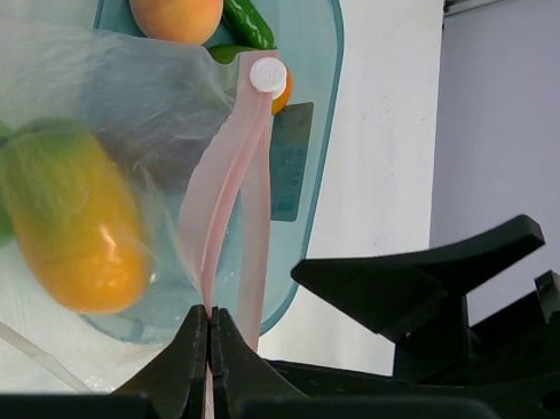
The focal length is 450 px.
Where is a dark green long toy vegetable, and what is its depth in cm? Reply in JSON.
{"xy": [251, 29], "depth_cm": 43.7}
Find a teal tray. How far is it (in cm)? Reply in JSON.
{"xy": [301, 10], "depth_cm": 44.6}
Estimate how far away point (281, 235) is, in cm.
46.0
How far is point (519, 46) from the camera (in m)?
0.723
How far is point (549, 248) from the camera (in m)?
0.731
